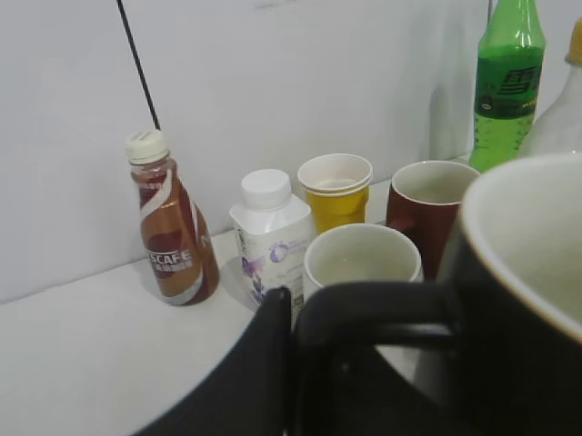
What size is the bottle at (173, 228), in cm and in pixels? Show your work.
Actual span ≈ 15.9 cm
Edge pixels: (146, 131), (194, 303)
Span in the image = √((194 - 146)² + (303 - 131)²) = 179 px
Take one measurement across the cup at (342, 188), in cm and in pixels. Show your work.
Actual span ≈ 6.0 cm
Edge pixels: (307, 198), (369, 182)
Span in the image = √((369 - 307)² + (198 - 182)²) = 64 px
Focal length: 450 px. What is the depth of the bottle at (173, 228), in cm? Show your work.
Distance = focal length × actual span / span in the image = 450 × 15.9 / 179 = 40.0 cm
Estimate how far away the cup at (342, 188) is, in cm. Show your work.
Distance = focal length × actual span / span in the image = 450 × 6.0 / 64 = 42.2 cm
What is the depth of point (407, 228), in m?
0.38
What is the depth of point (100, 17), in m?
0.38
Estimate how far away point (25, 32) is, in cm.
36.6
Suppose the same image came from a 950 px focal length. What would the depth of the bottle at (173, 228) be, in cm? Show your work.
Distance = focal length × actual span / span in the image = 950 × 15.9 / 179 = 84.4 cm
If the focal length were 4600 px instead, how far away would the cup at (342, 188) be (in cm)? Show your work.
Distance = focal length × actual span / span in the image = 4600 × 6.0 / 64 = 431.2 cm
